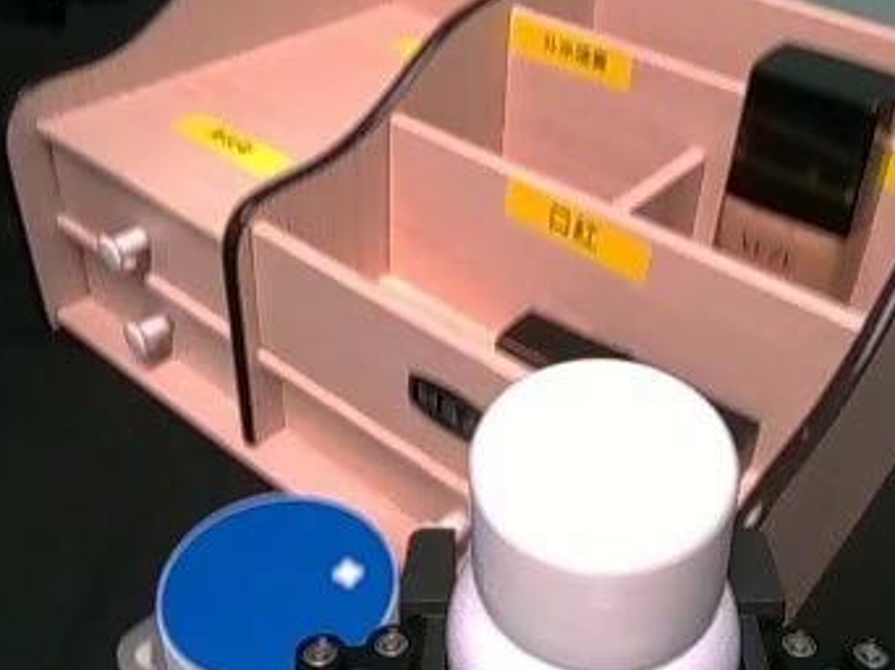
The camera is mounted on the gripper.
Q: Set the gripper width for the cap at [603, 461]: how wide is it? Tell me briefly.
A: Approximately 3 centimetres.
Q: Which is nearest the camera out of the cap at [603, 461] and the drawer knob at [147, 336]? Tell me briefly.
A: It looks like the cap is nearer.
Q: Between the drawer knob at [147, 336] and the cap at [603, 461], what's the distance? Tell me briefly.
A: About 26 centimetres.
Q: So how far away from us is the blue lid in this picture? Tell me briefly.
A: 24 centimetres or so.
